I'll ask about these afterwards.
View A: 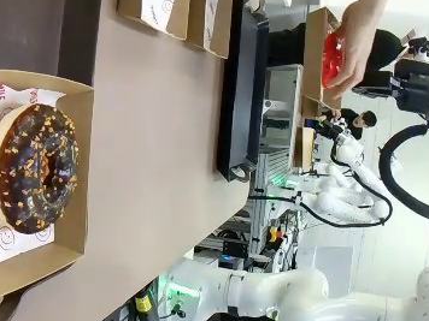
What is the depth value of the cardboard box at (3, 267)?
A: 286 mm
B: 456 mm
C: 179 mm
A

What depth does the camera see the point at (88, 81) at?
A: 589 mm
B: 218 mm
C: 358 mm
C

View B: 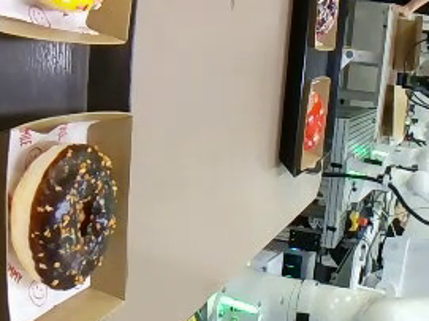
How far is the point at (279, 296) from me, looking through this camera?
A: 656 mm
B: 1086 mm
B

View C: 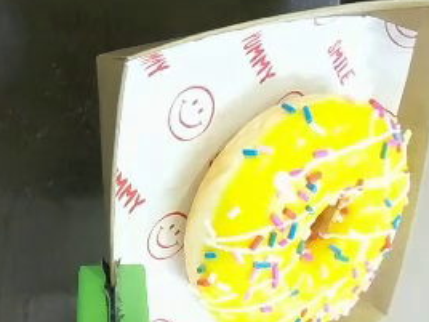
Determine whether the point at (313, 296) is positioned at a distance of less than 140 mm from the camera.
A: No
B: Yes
A

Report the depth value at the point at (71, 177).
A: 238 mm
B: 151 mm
A

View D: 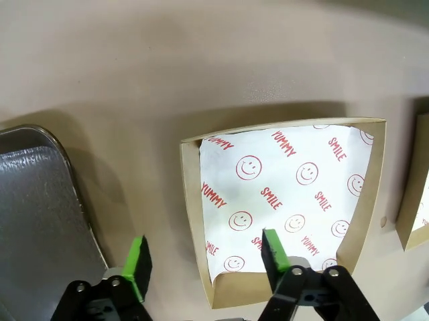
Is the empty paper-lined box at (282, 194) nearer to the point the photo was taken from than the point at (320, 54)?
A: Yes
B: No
B

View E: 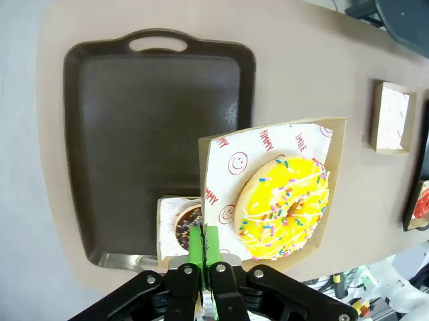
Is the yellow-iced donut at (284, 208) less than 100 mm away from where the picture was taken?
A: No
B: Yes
A

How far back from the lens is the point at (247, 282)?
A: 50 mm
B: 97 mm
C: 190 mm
B

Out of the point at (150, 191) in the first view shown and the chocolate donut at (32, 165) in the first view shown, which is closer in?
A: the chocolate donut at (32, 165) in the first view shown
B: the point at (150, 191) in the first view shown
A

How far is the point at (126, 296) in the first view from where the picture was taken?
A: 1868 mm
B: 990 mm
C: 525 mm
C

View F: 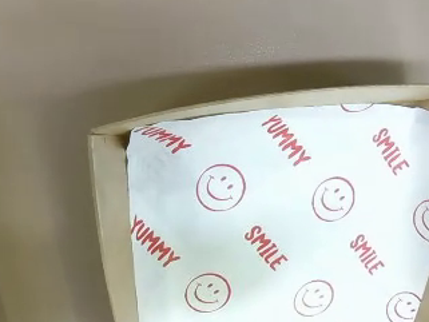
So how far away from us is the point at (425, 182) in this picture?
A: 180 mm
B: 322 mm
A

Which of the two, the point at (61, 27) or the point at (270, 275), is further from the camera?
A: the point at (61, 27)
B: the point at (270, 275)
B

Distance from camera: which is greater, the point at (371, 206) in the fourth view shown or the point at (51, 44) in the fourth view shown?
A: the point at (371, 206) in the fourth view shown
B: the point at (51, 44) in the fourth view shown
A

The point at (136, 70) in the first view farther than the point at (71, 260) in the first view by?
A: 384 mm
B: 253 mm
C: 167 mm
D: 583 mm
C

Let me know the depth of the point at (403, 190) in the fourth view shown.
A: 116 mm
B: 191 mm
B

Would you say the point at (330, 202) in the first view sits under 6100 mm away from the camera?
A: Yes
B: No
A

